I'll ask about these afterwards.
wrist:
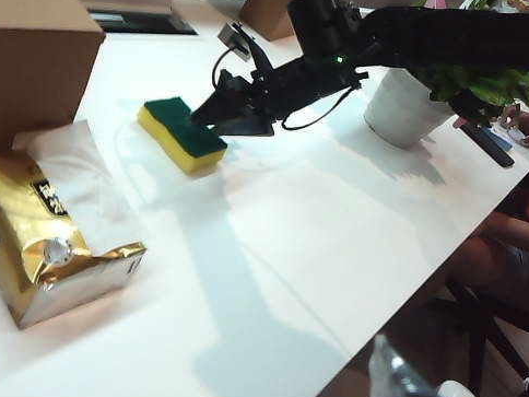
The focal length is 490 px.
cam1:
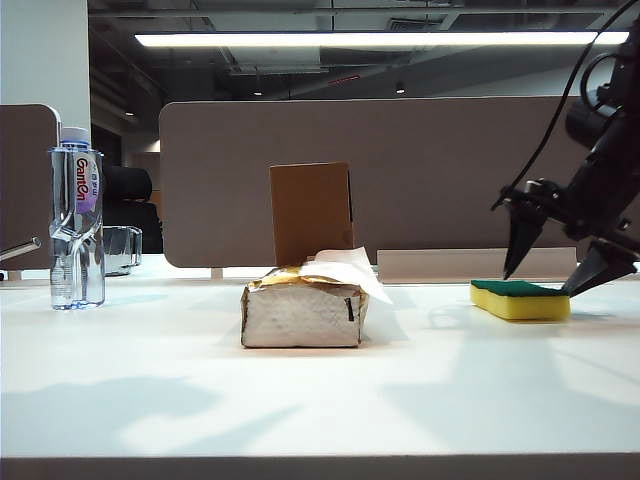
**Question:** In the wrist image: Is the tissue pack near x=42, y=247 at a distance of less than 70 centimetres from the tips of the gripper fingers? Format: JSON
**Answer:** {"answer": true}

